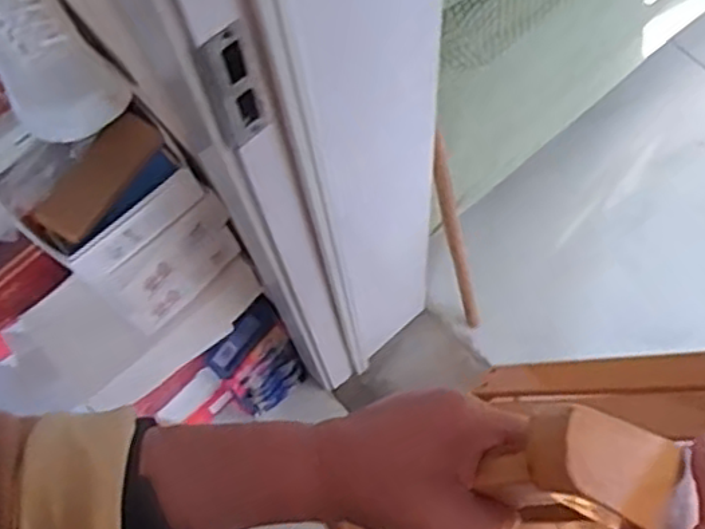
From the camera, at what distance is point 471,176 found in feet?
4.115

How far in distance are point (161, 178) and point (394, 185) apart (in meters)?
0.266

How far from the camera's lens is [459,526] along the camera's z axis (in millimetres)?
383

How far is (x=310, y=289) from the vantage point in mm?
1026

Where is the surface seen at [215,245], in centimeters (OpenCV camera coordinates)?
(-16.5, -2.2, 94.9)

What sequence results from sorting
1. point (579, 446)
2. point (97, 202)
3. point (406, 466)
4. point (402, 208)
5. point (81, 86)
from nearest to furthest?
point (579, 446)
point (406, 466)
point (81, 86)
point (97, 202)
point (402, 208)

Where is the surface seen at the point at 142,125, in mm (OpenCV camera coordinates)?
(-227, -151, 865)

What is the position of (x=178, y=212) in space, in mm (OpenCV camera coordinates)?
(-193, -58, 881)

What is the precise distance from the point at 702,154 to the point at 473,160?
1.919 feet

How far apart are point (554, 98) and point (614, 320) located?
1.704 ft

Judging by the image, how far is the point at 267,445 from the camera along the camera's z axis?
0.398 meters

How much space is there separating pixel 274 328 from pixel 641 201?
79.4cm

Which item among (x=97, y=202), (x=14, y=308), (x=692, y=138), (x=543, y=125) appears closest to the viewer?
(x=97, y=202)

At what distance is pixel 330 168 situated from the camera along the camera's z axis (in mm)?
862

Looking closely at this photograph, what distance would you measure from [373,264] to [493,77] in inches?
11.24

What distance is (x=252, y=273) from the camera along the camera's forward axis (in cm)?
104.6

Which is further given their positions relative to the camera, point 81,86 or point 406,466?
point 81,86

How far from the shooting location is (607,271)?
1.529m

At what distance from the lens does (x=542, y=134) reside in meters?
1.326

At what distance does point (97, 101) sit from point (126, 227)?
0.133m

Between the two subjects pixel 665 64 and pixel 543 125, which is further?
pixel 665 64

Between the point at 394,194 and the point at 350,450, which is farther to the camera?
the point at 394,194

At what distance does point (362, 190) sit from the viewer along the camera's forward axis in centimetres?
91.3
